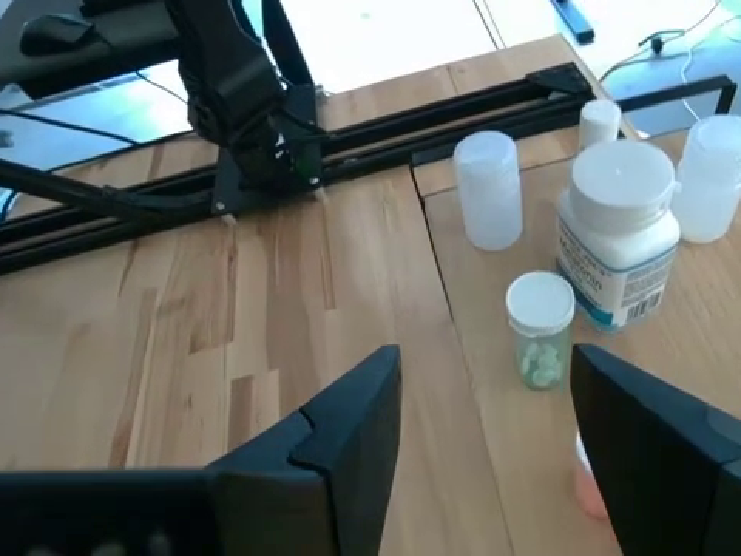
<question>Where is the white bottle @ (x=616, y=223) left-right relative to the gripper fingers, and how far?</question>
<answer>Right by 0.056 m.</answer>
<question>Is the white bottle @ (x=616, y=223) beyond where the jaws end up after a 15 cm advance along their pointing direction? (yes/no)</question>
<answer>No.</answer>
